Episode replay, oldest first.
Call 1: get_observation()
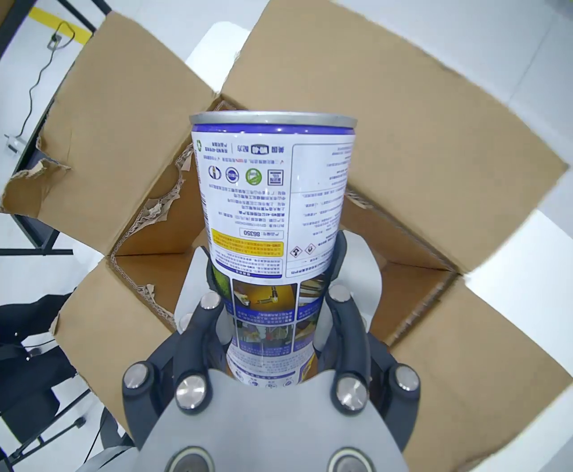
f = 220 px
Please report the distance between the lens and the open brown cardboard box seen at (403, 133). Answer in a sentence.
Measured from the camera, the open brown cardboard box seen at (403, 133) is 0.189 m away.

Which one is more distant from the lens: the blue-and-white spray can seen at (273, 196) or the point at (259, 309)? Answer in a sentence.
Of the blue-and-white spray can seen at (273, 196) and the point at (259, 309), the camera is farther from the point at (259, 309).

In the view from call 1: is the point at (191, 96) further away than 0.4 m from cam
No

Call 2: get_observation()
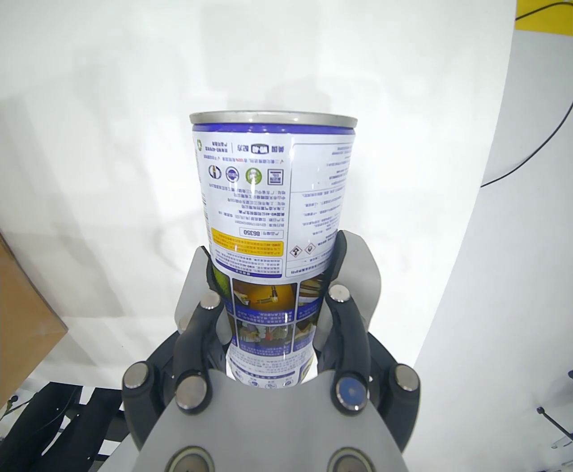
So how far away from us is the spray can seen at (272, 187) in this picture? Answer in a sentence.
From where the picture was taken, the spray can seen at (272, 187) is about 0.068 m away.

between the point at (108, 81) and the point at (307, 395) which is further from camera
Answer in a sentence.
Checking the point at (108, 81) against the point at (307, 395), the farther from the camera turns out to be the point at (108, 81).

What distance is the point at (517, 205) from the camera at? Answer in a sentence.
From the viewpoint of this photo, the point at (517, 205) is 0.739 m away.

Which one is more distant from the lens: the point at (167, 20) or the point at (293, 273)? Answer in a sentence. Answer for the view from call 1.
Given the point at (167, 20) and the point at (293, 273), the farther one from the lens is the point at (167, 20).

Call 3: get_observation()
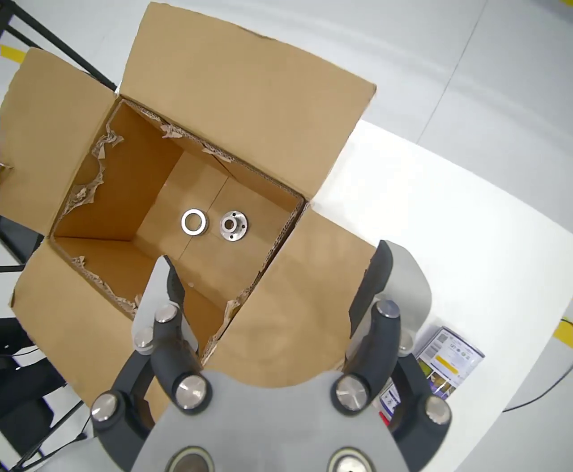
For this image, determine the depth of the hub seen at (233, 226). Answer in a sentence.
The camera sees the hub seen at (233, 226) at a depth of 0.403 m.

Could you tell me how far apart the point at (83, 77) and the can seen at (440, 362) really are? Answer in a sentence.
The direct distance between the point at (83, 77) and the can seen at (440, 362) works out to 0.626 m.

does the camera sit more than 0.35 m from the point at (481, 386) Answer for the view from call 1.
No

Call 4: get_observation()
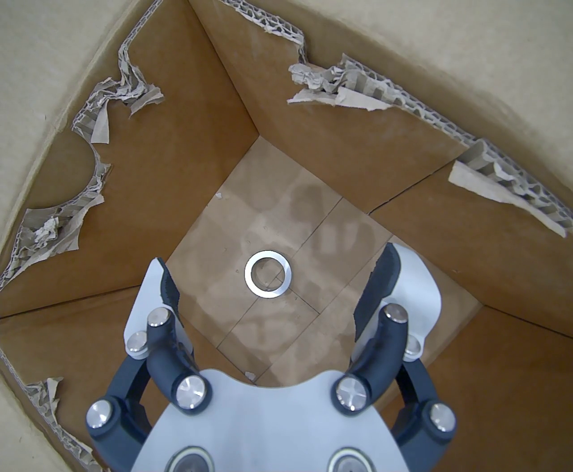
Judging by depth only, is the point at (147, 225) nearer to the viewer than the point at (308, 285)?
Yes

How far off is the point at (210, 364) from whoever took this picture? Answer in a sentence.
Looking through the camera, the point at (210, 364) is about 0.229 m away.

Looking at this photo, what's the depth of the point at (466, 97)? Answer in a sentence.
The distance between the lens and the point at (466, 97) is 0.062 m.

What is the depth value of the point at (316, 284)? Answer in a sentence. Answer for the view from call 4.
The point at (316, 284) is at a depth of 0.228 m.

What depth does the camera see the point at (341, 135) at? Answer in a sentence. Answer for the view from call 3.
The point at (341, 135) sits 0.216 m from the camera.

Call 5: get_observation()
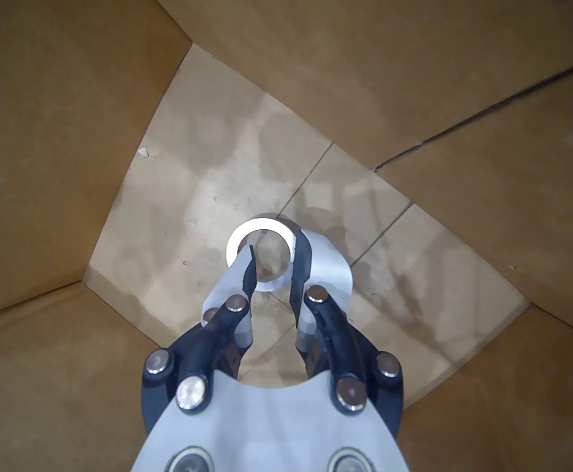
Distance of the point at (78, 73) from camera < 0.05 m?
No

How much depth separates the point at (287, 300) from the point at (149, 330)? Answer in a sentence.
The distance from the camera to the point at (149, 330) minus the distance to the point at (287, 300) comes out to 0.026 m.

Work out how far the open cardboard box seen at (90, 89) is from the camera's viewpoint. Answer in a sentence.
The open cardboard box seen at (90, 89) lies at roughly 0.098 m from the camera.

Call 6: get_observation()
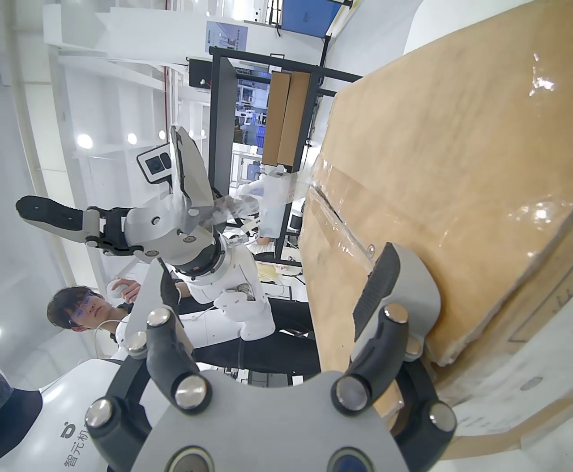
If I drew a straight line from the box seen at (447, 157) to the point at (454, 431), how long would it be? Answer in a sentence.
Measured point to point, the box seen at (447, 157) and the point at (454, 431) are 0.095 m apart.

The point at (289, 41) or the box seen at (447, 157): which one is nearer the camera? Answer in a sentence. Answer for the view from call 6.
In the comparison between the point at (289, 41) and the box seen at (447, 157), the closer to the camera is the box seen at (447, 157).

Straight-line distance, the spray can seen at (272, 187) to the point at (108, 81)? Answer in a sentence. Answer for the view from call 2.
The straight-line distance between the spray can seen at (272, 187) and the point at (108, 81) is 0.157 m.

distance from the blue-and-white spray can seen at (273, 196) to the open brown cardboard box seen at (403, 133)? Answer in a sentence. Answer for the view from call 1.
The vector from the blue-and-white spray can seen at (273, 196) to the open brown cardboard box seen at (403, 133) has a length of 0.178 m.

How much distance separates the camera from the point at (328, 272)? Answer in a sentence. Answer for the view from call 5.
The range from the camera to the point at (328, 272) is 0.097 m.

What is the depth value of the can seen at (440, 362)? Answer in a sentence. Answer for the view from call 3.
The camera is separated from the can seen at (440, 362) by 0.294 m.

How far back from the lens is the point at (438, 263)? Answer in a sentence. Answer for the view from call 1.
Along the camera's viewing axis, the point at (438, 263) is 0.206 m out.

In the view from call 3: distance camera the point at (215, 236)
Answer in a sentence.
The point at (215, 236) appears at a camera distance of 0.410 m.

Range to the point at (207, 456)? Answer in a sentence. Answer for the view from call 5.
Looking through the camera, the point at (207, 456) is about 0.045 m away.

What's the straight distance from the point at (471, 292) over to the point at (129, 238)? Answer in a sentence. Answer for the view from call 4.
The estimated distance from the point at (129, 238) to the point at (471, 292) is 0.316 m.

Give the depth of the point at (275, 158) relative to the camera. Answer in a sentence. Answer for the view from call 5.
Measured from the camera, the point at (275, 158) is 0.144 m away.

